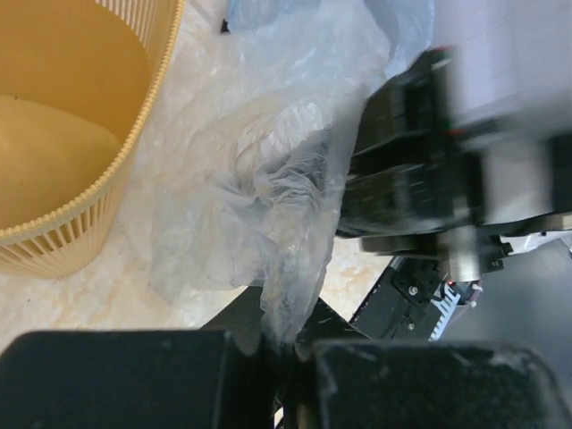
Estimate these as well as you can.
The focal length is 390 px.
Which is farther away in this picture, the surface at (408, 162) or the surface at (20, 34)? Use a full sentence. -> Out of the surface at (408, 162) and the surface at (20, 34), the one further from the camera is the surface at (20, 34).
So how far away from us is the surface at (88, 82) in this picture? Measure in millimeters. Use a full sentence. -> From the look of it, the surface at (88, 82) is 410 mm from the camera.
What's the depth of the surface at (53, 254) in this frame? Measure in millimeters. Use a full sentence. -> The surface at (53, 254) appears at a camera distance of 256 mm.
